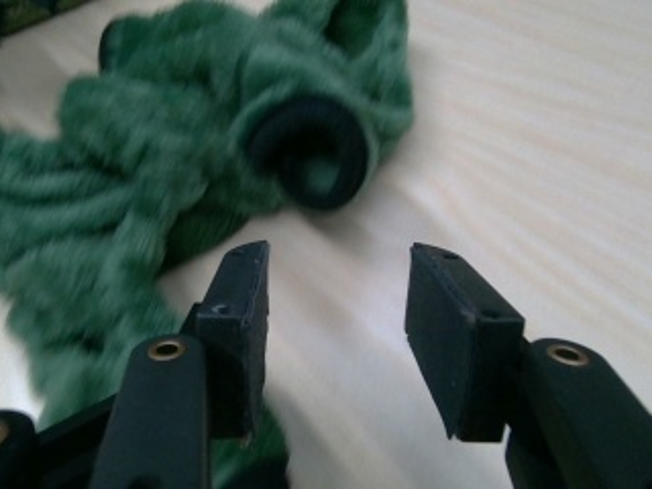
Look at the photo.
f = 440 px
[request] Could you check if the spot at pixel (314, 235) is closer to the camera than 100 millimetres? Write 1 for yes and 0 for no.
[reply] 0
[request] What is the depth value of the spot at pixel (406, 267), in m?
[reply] About 0.184 metres from the camera.
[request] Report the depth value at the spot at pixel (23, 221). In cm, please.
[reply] Around 16.3 centimetres.
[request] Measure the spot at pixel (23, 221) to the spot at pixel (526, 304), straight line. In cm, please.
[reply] Just about 19.6 centimetres.
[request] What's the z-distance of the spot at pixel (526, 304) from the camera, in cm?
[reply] I'd say 17.3 centimetres.
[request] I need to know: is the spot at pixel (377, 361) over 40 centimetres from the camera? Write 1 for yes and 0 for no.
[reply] 0
